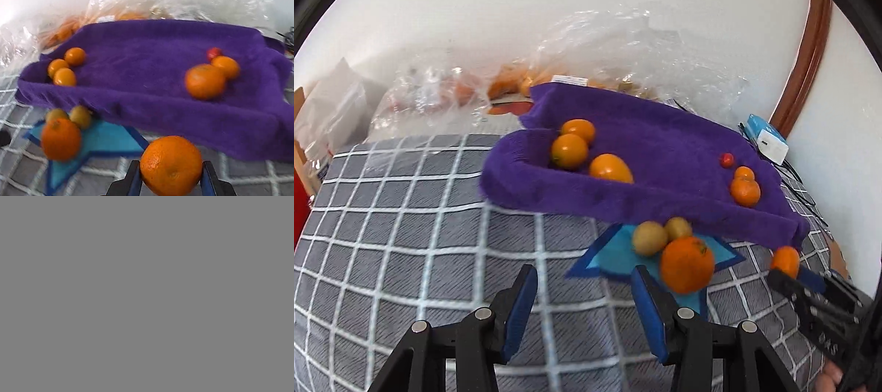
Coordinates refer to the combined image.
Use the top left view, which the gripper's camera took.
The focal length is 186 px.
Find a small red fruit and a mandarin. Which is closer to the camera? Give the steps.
Small red fruit: pixel (214, 53), depth ≈ 22.8 cm
Mandarin: pixel (171, 167), depth ≈ 10.1 cm
Comparison: 10.1 < 22.8
Closer: mandarin
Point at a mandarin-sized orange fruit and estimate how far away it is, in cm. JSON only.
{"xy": [205, 81], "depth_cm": 17.7}
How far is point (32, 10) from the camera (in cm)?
40.9
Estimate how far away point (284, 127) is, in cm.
13.0
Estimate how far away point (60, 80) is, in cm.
20.1
